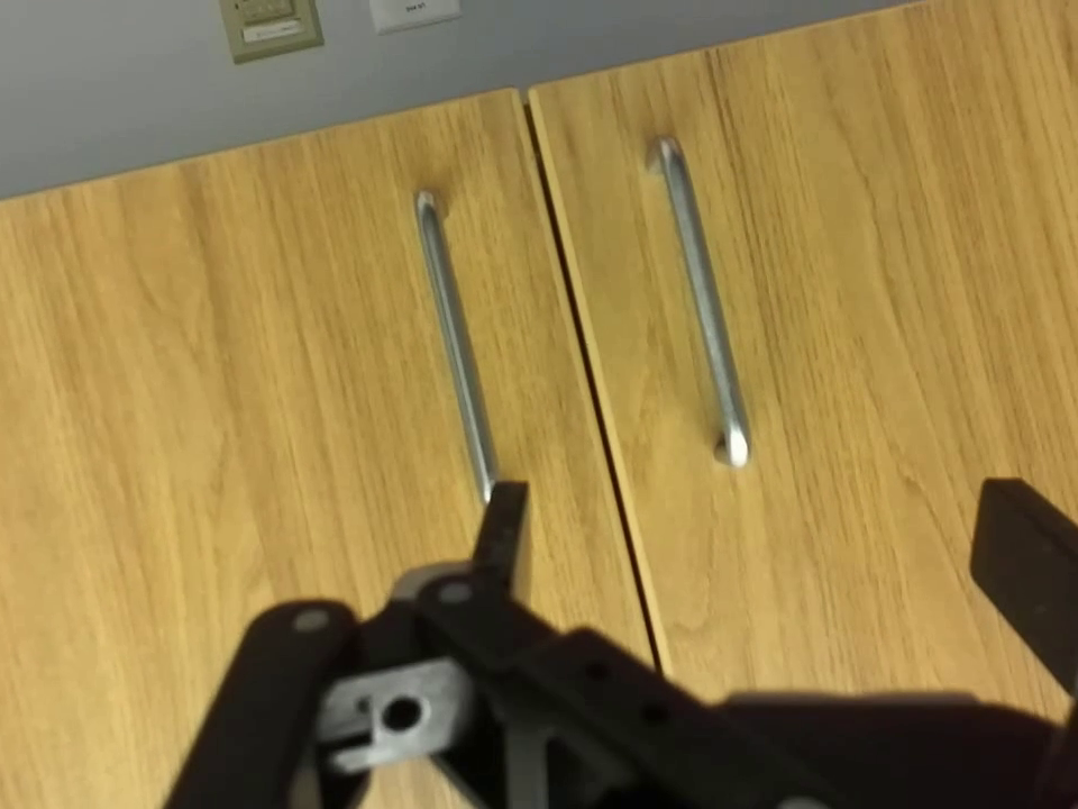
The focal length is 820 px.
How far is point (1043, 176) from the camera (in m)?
0.291
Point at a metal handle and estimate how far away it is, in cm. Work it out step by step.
Position in the image: (667, 158)
Opposite edges: (664, 137), (737, 466)
Size in the image = √((737 − 664)² + (466 − 137)²) = 337 px
True size ≈ 10.8 cm
Distance from the camera = focal length × true size ÷ size in the image = 820 × 10.8 ÷ 337 = 26.3 cm
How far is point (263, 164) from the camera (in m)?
0.287
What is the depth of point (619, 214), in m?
0.291
